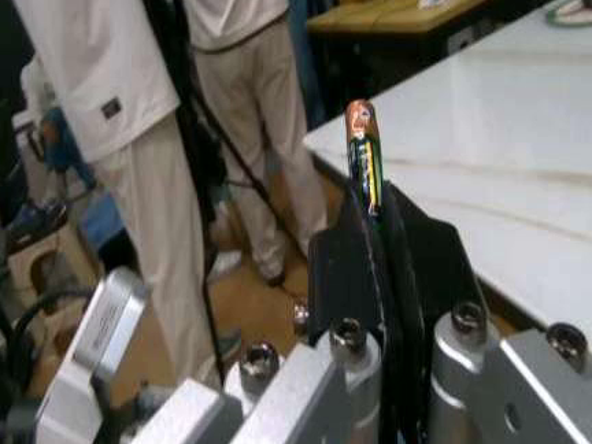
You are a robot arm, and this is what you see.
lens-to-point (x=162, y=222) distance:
129 cm
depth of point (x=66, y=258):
227 cm
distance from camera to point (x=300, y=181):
190 cm
